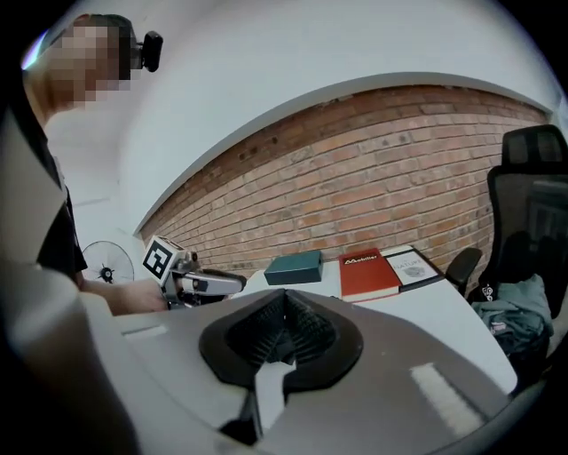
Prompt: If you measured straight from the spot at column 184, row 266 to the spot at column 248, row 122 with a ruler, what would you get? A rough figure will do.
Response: 54 cm.

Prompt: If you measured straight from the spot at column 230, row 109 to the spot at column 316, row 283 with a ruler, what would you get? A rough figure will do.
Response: 81 cm.

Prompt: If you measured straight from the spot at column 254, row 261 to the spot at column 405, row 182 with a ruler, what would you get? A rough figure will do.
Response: 86 cm.

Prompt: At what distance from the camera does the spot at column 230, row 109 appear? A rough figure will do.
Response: 44 cm.

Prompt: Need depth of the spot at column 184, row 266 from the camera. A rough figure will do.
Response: 20 cm.

